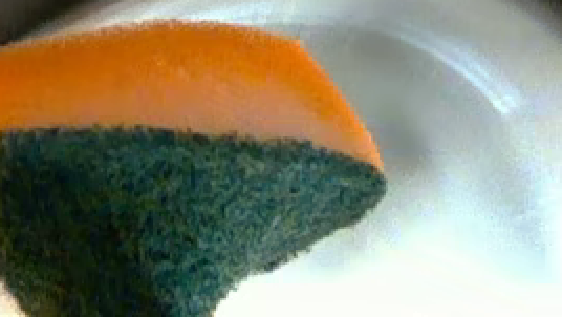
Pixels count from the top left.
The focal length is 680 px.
**does the point at 405,164 sit further than 9 in away from the lens
Reply YES or NO.**
NO

**Estimate the camera's range to the point at 454,288.**
roughly 7.4 in

**Estimate how far from the lens the point at 84,240 is.**
roughly 2.6 in

**Work out how much farther the point at 512,131 lies from the camera than the point at 105,294 does.**
roughly 4.3 in

**Estimate the camera's range to the point at 552,273.**
roughly 7.9 in

